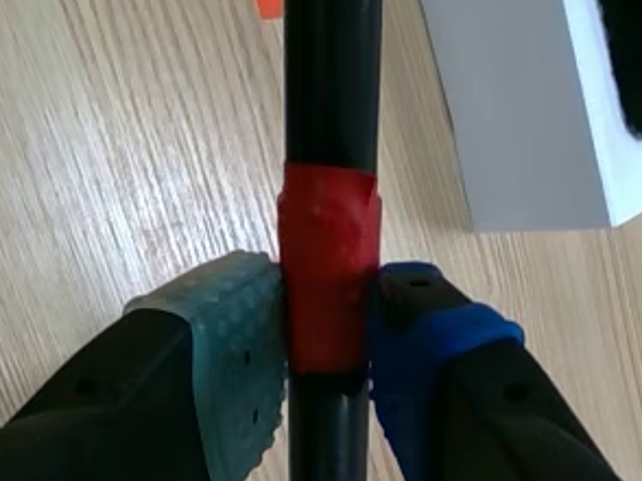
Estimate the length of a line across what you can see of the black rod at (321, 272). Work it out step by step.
Real span: about 1.3 cm
Opposite edges: (282, 272), (371, 273)
Apparent span = sqrt((371 - 282)^2 + (273 - 272)^2) = 89 px
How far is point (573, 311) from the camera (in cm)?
46.1
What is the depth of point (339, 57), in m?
0.11
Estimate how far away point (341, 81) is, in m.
0.11
